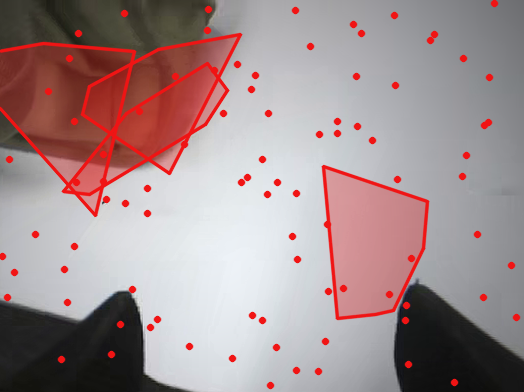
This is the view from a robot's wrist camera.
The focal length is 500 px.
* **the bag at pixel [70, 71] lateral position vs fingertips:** left by 113 mm
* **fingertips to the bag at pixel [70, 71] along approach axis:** 209 mm
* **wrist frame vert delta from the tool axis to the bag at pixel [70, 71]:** up by 34 mm
